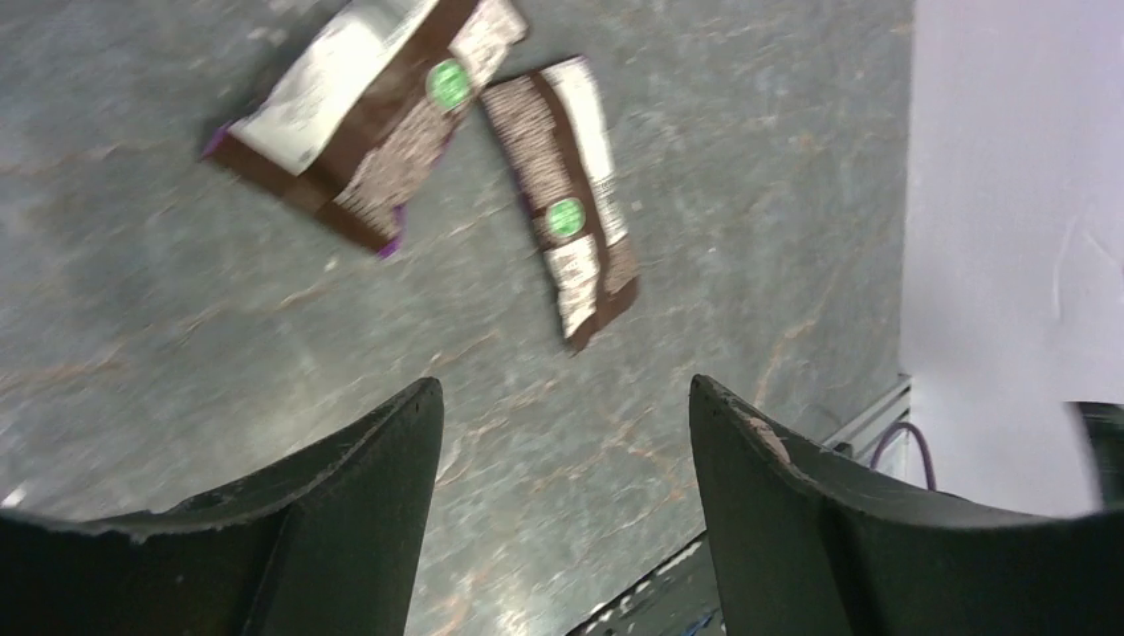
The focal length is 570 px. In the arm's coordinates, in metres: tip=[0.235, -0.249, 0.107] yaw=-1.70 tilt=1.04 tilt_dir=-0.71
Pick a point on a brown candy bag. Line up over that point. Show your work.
Brown candy bag: at (544, 105)
Spot straight below the gripper: (389, 354)
Gap right in the image ≈ 0.061 m
Gap up in the image ≈ 0.102 m
Image right, in the arm's axes = (cos(yaw), sin(yaw)) = (cos(-1.70), sin(-1.70)) = (-0.129, -0.992)
Image up, in the arm's axes = (-sin(yaw), cos(yaw)) = (0.992, -0.129)
Move = gap right * image right + gap up * image up = 0.061 * (-0.129, -0.992) + 0.102 * (0.992, -0.129) = (0.093, -0.074) m
New position = tip + move = (0.235, -0.249) + (0.093, -0.074) = (0.328, -0.323) m
Length of the move = sqrt(0.093^2 + (-0.074)^2) = 0.119 m
Lined up to begin with (within 0.02 m)? 0.119 >= 0.02, so no
